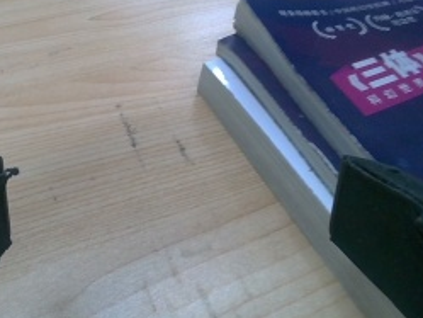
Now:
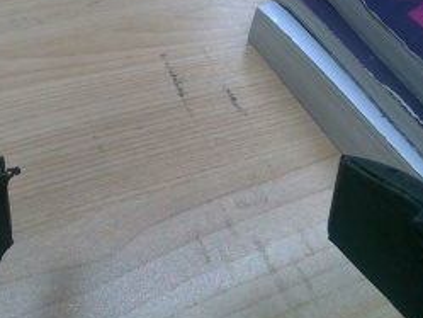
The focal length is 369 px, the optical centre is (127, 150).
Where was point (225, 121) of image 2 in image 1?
[173, 171]
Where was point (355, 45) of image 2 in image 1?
[287, 103]
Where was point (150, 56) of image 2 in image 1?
[105, 107]
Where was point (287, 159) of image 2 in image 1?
[230, 207]
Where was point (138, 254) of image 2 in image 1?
[88, 305]
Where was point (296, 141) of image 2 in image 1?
[238, 190]
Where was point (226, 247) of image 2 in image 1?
[172, 296]
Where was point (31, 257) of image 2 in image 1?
out of view
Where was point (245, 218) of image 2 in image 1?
[190, 266]
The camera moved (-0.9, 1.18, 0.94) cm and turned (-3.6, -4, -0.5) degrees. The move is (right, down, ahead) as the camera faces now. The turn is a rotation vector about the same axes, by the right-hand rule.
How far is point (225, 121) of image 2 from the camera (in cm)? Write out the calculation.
Same point in image 1: (173, 171)
Lens distortion: small
Without the rotation = (173, 171) rotated by (3.6, 4, 0.5) degrees = (199, 148)
Parallax in y = 148 - 121 = 27 px
Pixels from centre = 148 - 150 = -2 px
Depth = (focal length · move down - pixels from centre · move ahead) / parallax = (369 · 1.18 - (-2) · 0.94) / 27 = (435.42 - (-1.88)) / 27 = 437.3 / 27 = 16.2 cm
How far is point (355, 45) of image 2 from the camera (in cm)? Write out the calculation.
Same point in image 1: (287, 103)
Lens distortion: small
Without the rotation = (287, 103) rotated by (3.6, 4, 0.5) degrees = (321, 79)
Parallax in x = 321 - 355 = -34 px
Pixels from centre = 321 - 127 = 194 px
Depth = (focal length · move right - pixels from centre · move ahead) / parallax = (369 · (-0.9) - 194 · 0.94) / (-34) = (-332.1 - 182.36) / (-34) = -514.46 / (-34) = 15.1 cm
